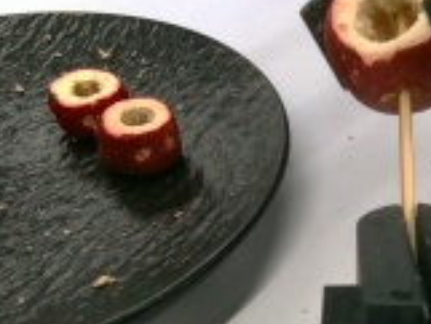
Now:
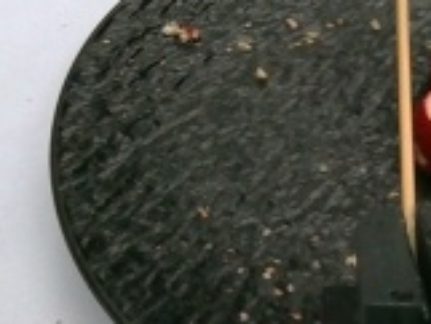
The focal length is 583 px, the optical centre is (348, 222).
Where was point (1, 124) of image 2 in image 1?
out of view
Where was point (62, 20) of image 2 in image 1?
out of view
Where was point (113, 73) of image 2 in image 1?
out of view
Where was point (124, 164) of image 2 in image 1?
out of view
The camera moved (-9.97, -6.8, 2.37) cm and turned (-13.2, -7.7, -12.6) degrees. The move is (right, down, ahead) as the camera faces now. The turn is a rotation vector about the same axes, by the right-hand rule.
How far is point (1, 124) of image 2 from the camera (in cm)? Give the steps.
Same point in image 1: out of view, so can't triangulate
Depth ≈ 19.6 cm
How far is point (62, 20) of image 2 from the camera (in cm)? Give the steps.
Same point in image 1: out of view, so can't triangulate
Depth ≈ 22.5 cm
